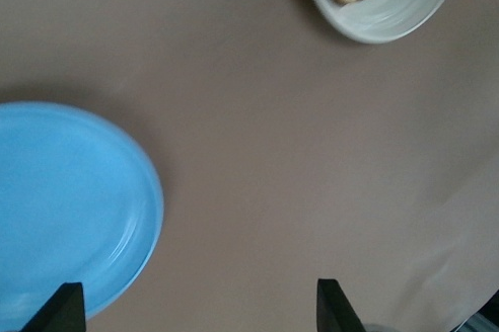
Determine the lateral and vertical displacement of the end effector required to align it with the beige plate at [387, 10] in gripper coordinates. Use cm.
Right: 17.1 cm, up: 17.3 cm.

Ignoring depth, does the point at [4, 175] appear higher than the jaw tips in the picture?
Yes.

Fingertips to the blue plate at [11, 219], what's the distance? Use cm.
21.1 cm.

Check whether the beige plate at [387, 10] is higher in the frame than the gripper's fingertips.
Yes.

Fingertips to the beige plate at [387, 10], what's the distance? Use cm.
34.7 cm.

